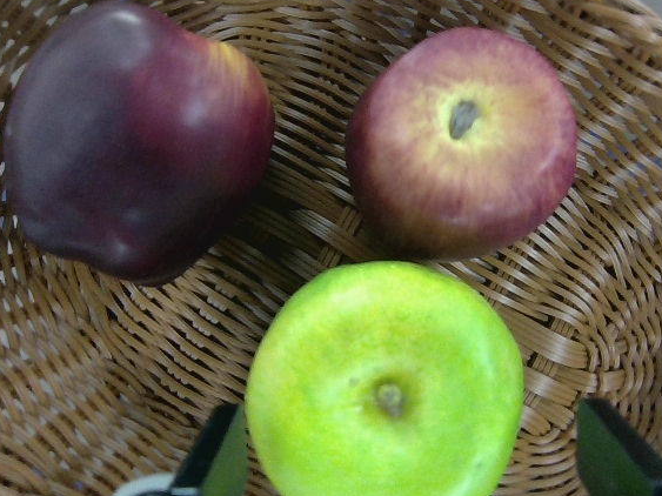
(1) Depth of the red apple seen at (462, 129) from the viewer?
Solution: 0.154 metres
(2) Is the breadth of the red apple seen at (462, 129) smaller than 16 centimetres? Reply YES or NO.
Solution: YES
